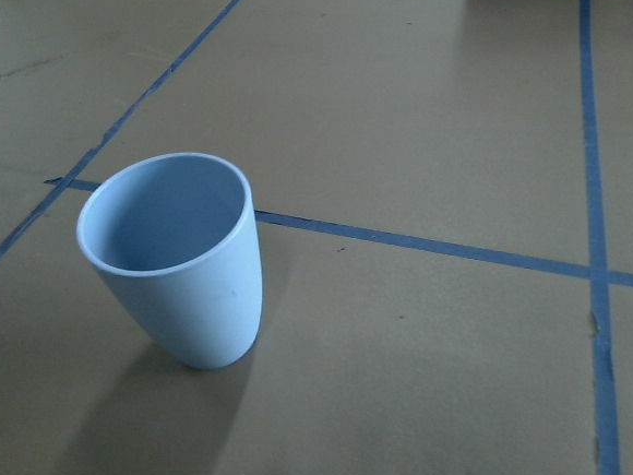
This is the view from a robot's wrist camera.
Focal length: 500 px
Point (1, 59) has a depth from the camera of 58 cm.
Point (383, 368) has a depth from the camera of 28 cm.
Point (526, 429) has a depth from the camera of 26 cm.
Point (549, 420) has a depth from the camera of 26 cm.
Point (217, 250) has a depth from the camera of 21 cm.
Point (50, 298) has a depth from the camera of 33 cm.
